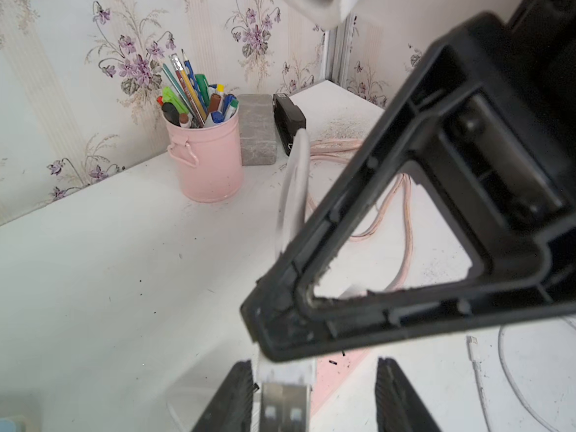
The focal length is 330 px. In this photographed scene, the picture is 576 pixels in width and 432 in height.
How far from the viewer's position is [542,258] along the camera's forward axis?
6.2 cm

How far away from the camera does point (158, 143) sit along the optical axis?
0.57 metres

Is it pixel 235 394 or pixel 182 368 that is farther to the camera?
pixel 182 368

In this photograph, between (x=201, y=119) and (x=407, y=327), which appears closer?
(x=407, y=327)

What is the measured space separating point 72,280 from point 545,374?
0.52 metres

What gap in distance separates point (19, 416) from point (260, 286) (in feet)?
1.15

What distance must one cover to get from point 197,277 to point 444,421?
28.8 centimetres

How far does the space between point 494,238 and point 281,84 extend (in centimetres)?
69.3

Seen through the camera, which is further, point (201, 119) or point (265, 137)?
point (265, 137)

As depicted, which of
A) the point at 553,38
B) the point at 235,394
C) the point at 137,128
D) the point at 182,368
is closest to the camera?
the point at 553,38

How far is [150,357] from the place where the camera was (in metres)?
0.34

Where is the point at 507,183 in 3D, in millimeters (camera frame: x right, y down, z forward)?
(49, -7, 70)

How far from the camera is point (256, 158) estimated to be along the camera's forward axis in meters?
0.52

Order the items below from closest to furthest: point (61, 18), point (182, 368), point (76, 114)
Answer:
point (182, 368) → point (61, 18) → point (76, 114)

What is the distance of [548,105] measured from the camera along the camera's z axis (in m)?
0.06

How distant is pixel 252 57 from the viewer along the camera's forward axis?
0.62m

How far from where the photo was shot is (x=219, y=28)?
548 millimetres

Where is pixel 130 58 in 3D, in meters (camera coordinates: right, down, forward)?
(-0.223, -0.212, 0.480)

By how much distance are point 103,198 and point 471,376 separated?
1.628 feet

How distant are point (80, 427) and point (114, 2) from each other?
447 mm

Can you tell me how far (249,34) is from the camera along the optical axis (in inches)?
23.39

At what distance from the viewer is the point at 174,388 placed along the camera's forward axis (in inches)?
12.91

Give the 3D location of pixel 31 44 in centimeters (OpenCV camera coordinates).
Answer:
(-29.8, -19.0, 40.2)
